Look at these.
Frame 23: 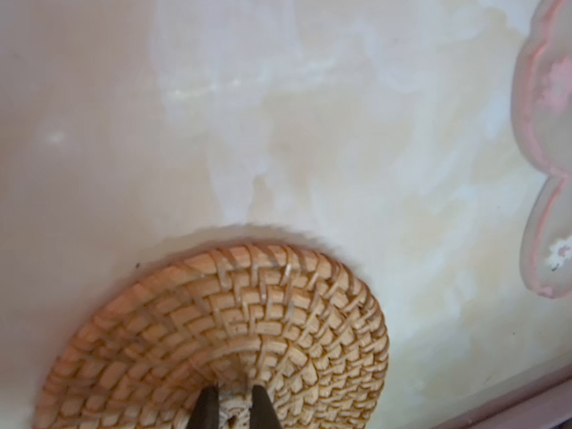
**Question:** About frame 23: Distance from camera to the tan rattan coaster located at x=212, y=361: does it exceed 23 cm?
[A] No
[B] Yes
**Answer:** [A] No

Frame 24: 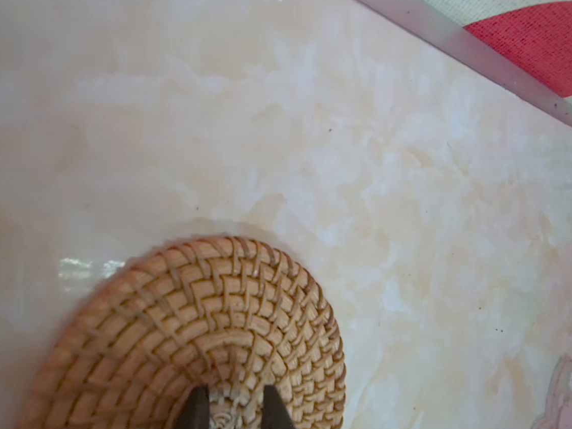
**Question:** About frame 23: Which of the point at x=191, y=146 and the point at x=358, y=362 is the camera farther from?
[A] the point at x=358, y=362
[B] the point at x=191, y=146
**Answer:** [A] the point at x=358, y=362

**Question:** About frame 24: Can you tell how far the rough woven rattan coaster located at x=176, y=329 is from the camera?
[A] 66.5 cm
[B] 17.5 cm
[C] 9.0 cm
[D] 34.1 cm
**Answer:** [C] 9.0 cm

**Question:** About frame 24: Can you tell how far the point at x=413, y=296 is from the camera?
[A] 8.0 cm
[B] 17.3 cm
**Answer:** [B] 17.3 cm

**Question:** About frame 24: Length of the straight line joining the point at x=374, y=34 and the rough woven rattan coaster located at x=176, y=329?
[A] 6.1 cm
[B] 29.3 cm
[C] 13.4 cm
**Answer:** [C] 13.4 cm

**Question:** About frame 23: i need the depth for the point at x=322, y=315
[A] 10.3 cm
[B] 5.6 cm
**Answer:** [A] 10.3 cm

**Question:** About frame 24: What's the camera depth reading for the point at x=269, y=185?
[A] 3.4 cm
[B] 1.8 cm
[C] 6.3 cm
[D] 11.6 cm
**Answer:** [D] 11.6 cm

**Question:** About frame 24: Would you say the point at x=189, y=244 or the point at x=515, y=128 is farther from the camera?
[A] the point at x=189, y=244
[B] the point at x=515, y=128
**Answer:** [B] the point at x=515, y=128

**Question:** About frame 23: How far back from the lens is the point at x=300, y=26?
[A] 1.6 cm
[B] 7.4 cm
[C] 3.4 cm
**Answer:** [B] 7.4 cm

